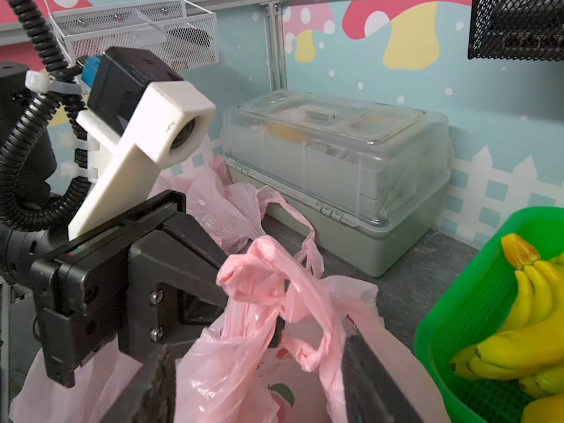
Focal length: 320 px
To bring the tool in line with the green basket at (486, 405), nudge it right.
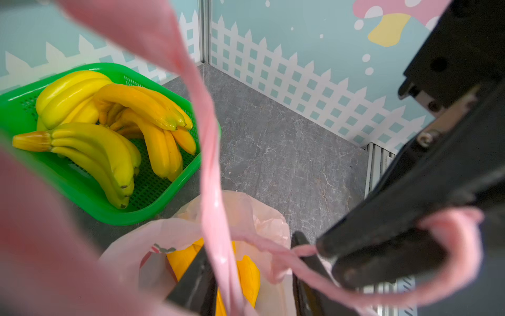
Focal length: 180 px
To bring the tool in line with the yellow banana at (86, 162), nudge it left.
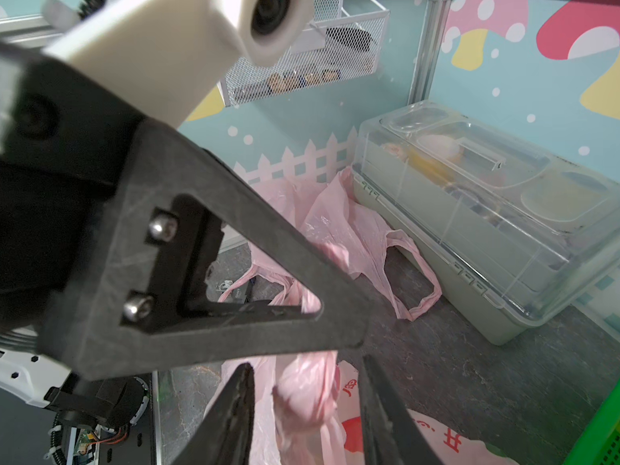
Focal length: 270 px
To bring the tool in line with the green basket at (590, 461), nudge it right.
